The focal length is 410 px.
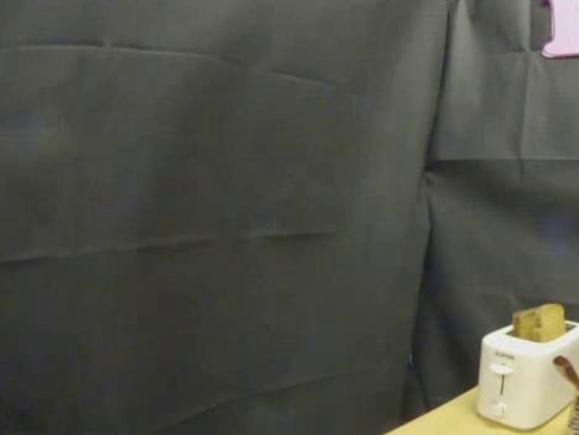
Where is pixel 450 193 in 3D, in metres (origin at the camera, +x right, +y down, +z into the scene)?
(0.437, -0.080, 1.027)

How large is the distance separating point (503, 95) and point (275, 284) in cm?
85.1

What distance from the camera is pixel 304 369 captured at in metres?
0.849

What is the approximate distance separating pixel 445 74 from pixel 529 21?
1.130ft

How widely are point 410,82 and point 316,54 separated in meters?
0.307

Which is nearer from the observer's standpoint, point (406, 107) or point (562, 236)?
point (562, 236)

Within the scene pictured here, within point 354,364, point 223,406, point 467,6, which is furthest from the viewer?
point 467,6

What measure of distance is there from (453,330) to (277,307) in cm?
53.1

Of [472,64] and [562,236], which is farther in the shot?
[472,64]

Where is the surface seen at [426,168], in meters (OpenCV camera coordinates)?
(0.381, -0.162, 1.078)

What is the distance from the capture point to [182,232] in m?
0.753

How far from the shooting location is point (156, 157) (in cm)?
73.2

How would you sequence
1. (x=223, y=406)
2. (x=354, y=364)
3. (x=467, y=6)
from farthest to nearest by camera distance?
(x=467, y=6) > (x=354, y=364) > (x=223, y=406)

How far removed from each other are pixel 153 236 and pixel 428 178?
0.754m

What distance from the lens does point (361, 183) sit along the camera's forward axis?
95.1 cm

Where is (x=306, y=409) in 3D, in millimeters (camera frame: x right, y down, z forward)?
(4, 495, 839)

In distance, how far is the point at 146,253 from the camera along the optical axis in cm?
71.6

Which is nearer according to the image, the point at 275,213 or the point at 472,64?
the point at 275,213

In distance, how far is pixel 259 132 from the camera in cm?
83.4

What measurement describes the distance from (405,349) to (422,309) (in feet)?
0.486

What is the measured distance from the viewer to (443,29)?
1.094 m

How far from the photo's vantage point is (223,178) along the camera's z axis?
0.796 m

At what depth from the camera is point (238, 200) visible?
0.810 metres
